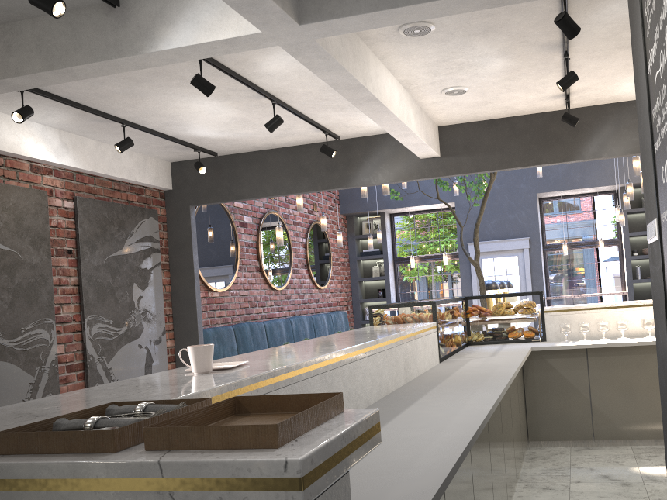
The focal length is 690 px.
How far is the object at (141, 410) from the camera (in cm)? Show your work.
Edge pixels: (105, 410), (186, 405)
Actual size ≈ 15.8 cm
Size in pixels = √((186 − 105)² + (410 − 405)²) = 81 px
Distance from the camera = focal length × actual size ÷ size in pixels = 690 × 15.8 ÷ 81 = 134.6 cm
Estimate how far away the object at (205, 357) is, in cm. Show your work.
Edge pixels: (177, 353), (248, 361)
Actual size ≈ 25.1 cm
Size in pixels = √((248 − 177)² + (361 − 353)²) = 71 px
Distance from the camera = focal length × actual size ÷ size in pixels = 690 × 25.1 ÷ 71 = 243.9 cm
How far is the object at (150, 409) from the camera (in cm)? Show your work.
Edge pixels: (106, 408), (185, 406)
Actual size ≈ 15.9 cm
Size in pixels = √((185 − 106)² + (408 − 406)²) = 79 px
Distance from the camera = focal length × actual size ÷ size in pixels = 690 × 15.9 ÷ 79 = 138.9 cm
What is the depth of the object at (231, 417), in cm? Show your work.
Edge pixels: (144, 427), (329, 420)
Actual size ≈ 32.5 cm
Size in pixels = √((329 − 144)² + (427 − 420)²) = 185 px
Distance from the camera = focal length × actual size ÷ size in pixels = 690 × 32.5 ÷ 185 = 121.2 cm
